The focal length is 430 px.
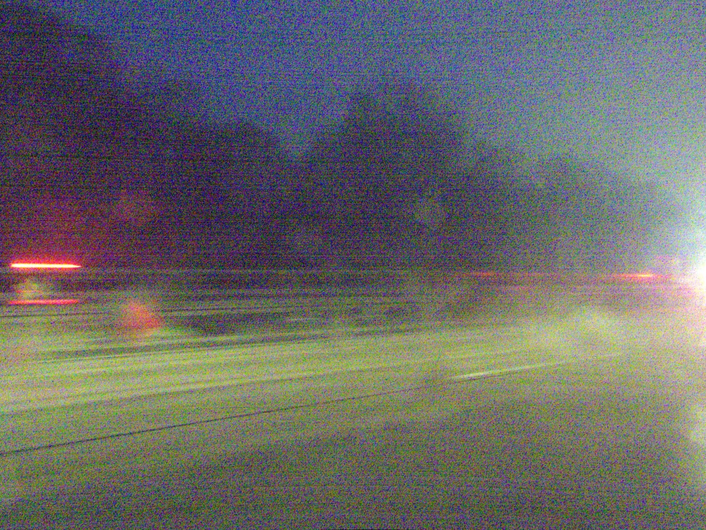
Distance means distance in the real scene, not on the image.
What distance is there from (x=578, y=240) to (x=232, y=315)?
39921mm

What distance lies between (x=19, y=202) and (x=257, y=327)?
38.4 metres

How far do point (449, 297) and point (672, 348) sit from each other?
5793 mm

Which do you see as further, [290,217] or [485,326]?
[290,217]

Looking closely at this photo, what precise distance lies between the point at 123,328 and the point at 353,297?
512cm

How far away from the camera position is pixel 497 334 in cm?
909

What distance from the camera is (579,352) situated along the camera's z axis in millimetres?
7352

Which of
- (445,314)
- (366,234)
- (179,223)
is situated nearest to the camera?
(445,314)

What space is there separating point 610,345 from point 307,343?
18.8 feet

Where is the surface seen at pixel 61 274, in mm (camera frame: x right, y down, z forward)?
(-6444, 217, 9922)

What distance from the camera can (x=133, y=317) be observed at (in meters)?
8.98

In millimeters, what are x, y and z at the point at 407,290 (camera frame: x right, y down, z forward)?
(1516, 684, 11940)

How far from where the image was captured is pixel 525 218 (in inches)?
1976

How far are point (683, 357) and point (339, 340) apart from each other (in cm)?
588

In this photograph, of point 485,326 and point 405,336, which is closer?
point 405,336

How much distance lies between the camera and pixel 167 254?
165 ft

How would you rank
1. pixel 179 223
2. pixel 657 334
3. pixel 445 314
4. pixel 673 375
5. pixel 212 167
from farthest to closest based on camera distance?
pixel 212 167
pixel 179 223
pixel 445 314
pixel 657 334
pixel 673 375

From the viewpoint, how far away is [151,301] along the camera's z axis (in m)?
8.94

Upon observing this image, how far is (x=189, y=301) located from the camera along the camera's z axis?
364 inches

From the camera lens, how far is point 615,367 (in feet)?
20.5

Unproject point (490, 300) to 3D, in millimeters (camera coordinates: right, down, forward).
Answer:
(4455, 1107, 13936)

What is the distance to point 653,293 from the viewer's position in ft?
60.7

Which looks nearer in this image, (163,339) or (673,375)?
(673,375)
